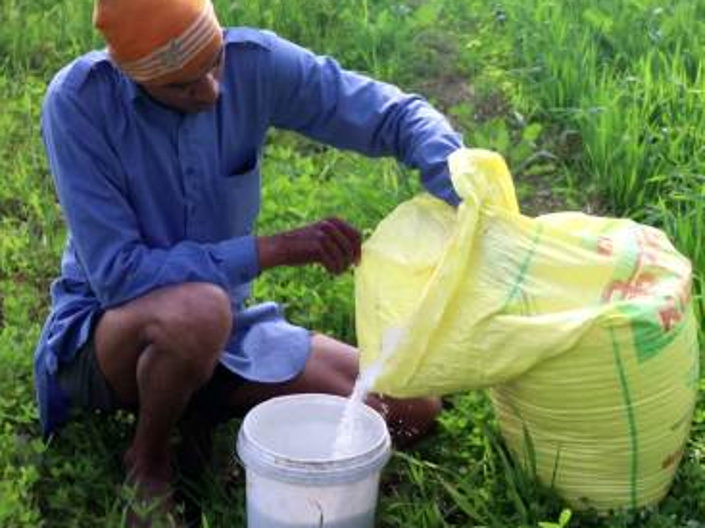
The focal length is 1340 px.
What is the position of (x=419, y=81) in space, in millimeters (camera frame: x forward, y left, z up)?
(4872, -245, 665)

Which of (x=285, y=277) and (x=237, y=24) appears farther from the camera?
(x=237, y=24)

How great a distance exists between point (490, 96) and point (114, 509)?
2.53 metres

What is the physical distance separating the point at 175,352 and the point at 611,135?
178 cm

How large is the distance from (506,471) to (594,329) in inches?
15.2

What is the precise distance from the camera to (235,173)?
8.99 feet

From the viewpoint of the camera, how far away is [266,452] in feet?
7.42

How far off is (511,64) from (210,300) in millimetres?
2605

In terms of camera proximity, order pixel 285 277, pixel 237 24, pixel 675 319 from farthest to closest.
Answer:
1. pixel 237 24
2. pixel 285 277
3. pixel 675 319

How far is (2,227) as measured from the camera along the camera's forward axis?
12.7 feet

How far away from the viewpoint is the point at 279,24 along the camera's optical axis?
16.9 feet

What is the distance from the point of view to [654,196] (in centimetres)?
365

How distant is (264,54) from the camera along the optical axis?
105 inches

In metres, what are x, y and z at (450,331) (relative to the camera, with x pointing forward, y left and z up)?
(2.31, -0.17, -0.12)

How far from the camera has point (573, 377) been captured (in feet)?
7.52

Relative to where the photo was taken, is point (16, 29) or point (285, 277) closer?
point (285, 277)

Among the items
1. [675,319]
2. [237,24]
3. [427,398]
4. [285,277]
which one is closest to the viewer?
[675,319]

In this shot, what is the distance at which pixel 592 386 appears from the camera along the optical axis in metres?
2.30

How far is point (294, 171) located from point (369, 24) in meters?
1.24

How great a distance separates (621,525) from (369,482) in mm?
448

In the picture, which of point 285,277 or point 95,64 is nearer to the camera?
point 95,64

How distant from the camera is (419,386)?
2.36 metres

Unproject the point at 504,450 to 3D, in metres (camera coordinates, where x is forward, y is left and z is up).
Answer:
(2.64, -0.30, -0.37)
